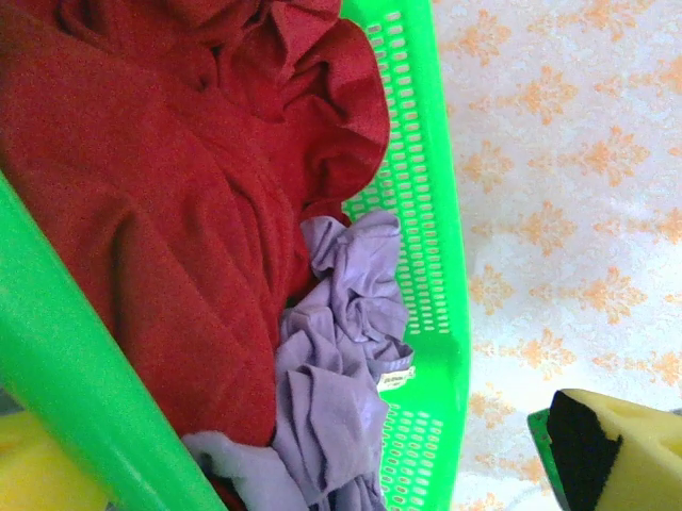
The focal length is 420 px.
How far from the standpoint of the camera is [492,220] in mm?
477

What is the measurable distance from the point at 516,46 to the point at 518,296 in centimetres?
27.4

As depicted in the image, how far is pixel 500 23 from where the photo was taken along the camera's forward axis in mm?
456

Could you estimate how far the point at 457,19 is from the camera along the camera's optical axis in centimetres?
47.6

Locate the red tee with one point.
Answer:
(161, 192)

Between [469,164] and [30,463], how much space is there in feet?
1.59

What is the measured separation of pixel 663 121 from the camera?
15.59 inches

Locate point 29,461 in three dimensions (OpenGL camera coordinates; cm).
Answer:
(-4.8, -3.2, -6.5)

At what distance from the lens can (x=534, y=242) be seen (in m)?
0.46

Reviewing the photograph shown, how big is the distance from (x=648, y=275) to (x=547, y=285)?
0.300 ft

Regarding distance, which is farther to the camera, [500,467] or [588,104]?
[500,467]

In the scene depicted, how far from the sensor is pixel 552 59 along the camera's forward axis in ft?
1.43

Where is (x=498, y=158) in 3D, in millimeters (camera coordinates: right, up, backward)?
(182, 111, -469)

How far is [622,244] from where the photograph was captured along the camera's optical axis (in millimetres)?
420

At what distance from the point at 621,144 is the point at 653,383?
0.24 meters

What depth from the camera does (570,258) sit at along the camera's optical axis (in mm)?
443

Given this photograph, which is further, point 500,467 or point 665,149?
point 500,467
